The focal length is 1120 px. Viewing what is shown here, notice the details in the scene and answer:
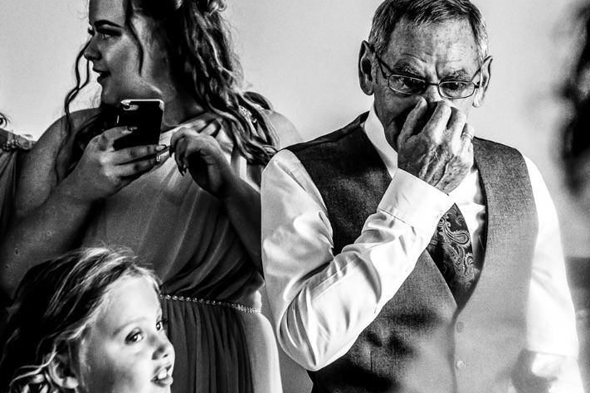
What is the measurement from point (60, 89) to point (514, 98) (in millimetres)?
946

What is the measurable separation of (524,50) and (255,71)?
537mm

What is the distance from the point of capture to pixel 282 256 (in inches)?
76.0

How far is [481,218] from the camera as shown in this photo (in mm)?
1986

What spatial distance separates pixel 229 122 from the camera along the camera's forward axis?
226cm

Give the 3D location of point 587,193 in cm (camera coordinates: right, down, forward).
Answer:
(53, -1, 202)

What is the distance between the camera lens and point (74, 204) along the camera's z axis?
7.56 ft

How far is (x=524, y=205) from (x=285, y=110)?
1.73 feet

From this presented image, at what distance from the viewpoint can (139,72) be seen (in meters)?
2.30

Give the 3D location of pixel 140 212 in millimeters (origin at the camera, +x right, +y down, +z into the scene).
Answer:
(-307, 33, 2254)

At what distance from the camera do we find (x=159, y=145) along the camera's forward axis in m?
2.27

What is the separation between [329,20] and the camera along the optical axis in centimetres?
222

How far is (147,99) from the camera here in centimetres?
229

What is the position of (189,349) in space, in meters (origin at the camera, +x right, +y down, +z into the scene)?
(-0.20, 0.30, 2.19)

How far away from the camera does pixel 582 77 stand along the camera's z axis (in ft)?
6.74

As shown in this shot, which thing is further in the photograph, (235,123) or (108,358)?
(235,123)

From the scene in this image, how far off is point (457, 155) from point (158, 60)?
0.70 metres

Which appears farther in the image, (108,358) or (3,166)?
(3,166)

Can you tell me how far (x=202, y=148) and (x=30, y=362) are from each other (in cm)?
57

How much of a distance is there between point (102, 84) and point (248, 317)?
58cm

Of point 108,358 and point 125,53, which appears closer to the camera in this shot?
point 108,358
